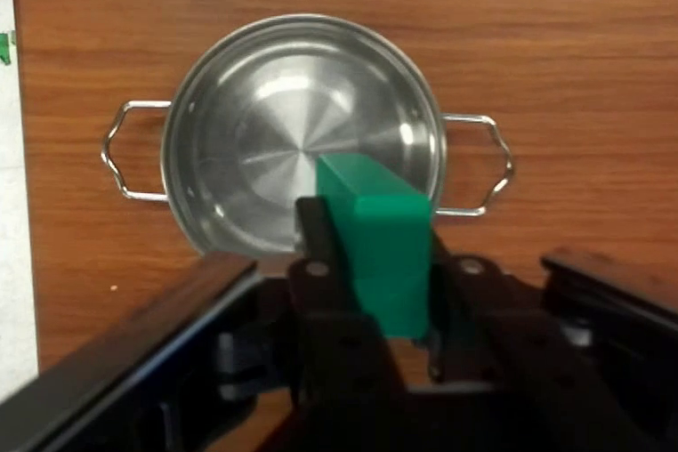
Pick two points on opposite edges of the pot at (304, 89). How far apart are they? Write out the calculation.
Physical size ≈ 12.5 cm
Opposite edges: (107, 166), (437, 105)
Size in the image = √((437 − 107)² + (166 − 105)²) = 336 px
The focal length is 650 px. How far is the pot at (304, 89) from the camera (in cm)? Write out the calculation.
Depth = focal length × physical size / size in the image = 650 × 12.5 / 336 = 24.2 cm
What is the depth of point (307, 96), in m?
0.240
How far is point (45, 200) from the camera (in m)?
0.258
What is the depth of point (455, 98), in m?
0.244
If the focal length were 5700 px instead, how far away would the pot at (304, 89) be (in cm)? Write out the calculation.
Depth = focal length × physical size / size in the image = 5700 × 12.5 / 336 = 212.1 cm
